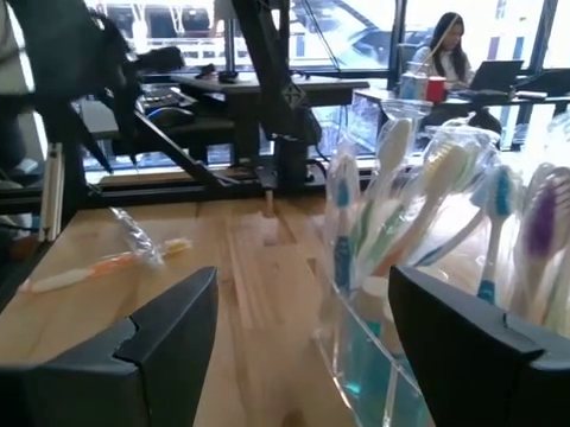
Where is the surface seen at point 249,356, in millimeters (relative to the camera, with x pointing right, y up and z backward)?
(-28, -114, -307)

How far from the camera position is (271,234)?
1.685 feet

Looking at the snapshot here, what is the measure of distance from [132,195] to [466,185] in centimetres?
50.9

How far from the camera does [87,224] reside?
53.0 cm

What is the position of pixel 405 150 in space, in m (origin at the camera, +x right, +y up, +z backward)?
(0.069, 0.036, -0.222)

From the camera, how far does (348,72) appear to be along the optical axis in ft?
11.13

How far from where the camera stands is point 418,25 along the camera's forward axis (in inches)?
130.22

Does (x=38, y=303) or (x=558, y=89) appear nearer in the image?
(x=38, y=303)

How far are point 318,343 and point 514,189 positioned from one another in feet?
0.64

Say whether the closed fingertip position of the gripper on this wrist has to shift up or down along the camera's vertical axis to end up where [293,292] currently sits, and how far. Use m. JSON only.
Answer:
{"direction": "down", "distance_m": 0.062}

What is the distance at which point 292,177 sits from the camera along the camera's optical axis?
659 mm

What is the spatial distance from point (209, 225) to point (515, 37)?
157.91 inches

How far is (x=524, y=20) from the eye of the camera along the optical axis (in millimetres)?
3460

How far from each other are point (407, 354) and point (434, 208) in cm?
15.4

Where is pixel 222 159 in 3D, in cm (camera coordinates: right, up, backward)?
(-15.6, 13.5, -95.4)

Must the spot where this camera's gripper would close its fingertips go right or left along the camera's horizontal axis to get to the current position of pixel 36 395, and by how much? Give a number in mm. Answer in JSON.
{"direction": "left", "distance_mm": 30}

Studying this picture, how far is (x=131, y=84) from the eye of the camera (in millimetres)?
358

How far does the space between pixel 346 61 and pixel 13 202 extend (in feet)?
10.61

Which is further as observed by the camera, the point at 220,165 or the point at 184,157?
the point at 220,165

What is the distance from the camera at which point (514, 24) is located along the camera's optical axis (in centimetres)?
345.7

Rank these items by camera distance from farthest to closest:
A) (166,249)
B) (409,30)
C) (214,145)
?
(409,30)
(214,145)
(166,249)

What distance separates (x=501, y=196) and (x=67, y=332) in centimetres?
34.6

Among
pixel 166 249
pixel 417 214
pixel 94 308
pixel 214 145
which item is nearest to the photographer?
pixel 417 214

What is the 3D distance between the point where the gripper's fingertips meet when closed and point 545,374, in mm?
62

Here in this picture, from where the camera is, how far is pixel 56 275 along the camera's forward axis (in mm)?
409

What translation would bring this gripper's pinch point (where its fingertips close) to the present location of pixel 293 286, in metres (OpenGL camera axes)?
(0.002, -0.058, -0.292)

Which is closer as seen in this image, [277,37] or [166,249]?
[166,249]
